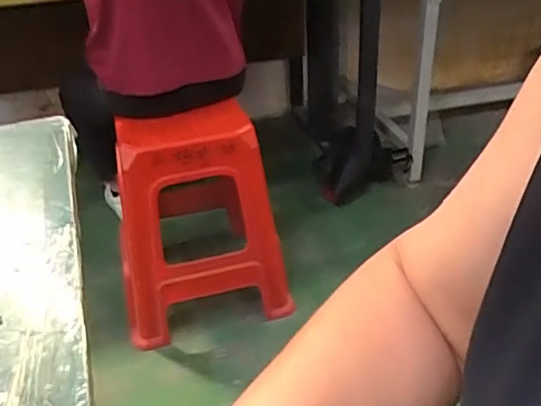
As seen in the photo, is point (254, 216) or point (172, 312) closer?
point (254, 216)

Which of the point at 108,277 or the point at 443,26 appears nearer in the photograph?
the point at 108,277

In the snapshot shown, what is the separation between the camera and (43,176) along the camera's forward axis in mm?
556

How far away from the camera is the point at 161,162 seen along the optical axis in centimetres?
121.6

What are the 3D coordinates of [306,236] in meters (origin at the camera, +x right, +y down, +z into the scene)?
(0.104, 0.097, 1.732)

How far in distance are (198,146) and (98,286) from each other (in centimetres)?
45.2

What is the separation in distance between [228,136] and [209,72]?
0.468 ft

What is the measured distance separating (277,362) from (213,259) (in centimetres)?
101.3

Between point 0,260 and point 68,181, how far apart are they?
5.18 inches

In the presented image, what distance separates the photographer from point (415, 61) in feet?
6.607

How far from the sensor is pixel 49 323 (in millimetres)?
398

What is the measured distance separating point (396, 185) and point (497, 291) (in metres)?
1.768

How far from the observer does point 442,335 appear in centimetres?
31.0

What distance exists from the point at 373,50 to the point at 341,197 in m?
0.511

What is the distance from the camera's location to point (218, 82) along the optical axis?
52.89 inches

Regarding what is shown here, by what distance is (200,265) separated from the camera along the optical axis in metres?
1.318

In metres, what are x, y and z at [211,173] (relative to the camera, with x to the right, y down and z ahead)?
(-0.121, -0.062, 1.243)

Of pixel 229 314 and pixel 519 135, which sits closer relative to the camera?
pixel 519 135

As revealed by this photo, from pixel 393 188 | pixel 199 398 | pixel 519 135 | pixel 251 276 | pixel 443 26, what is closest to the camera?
pixel 519 135

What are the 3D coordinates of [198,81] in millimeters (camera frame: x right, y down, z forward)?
(-150, -251, 1248)

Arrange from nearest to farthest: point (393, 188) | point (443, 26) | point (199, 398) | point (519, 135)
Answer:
point (519, 135) < point (199, 398) < point (393, 188) < point (443, 26)

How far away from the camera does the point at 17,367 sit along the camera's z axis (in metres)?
0.367

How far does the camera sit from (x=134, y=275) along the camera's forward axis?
4.291 ft
